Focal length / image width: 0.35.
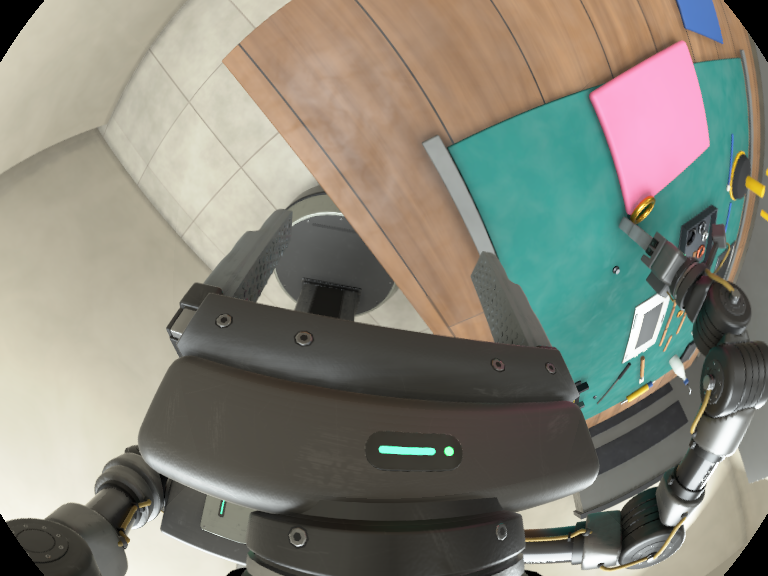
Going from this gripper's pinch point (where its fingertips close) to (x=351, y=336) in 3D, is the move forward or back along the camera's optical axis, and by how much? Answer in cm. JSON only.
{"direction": "back", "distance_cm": 8.7}

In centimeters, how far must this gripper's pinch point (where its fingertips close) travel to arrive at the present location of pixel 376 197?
18.2

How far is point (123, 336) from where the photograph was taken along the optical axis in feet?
2.31

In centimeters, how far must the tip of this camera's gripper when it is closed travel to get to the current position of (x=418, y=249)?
21.2

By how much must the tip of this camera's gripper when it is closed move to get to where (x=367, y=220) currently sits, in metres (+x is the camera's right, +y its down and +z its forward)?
(-0.023, -0.060, 0.180)

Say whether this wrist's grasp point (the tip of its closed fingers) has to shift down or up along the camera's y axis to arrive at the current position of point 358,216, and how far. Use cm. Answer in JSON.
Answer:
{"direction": "up", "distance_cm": 6.5}

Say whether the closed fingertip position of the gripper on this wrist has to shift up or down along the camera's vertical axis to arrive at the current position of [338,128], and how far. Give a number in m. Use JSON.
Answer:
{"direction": "up", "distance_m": 0.151}

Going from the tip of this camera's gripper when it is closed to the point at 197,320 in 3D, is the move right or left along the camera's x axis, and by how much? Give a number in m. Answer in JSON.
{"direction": "left", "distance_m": 0.048}

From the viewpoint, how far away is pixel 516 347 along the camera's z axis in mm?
73

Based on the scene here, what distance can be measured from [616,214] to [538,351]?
15.71 inches

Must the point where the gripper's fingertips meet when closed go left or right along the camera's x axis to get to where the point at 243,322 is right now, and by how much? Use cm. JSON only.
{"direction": "left", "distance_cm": 3.6}

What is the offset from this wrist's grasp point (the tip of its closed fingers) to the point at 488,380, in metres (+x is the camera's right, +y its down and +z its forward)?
(0.024, 0.048, -0.089)

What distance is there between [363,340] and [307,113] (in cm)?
28.6

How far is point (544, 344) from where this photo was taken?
9.6 cm

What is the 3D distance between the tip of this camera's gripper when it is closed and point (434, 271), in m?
0.24

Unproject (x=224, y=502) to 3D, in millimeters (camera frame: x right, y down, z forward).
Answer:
(-241, 324, 261)

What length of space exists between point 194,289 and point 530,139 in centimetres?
33.7

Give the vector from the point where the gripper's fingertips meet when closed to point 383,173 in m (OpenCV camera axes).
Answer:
(-0.003, -0.108, 0.141)

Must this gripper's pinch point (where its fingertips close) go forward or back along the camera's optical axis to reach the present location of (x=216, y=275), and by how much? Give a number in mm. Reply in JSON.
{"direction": "back", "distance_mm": 66}

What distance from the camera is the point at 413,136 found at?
26.4cm
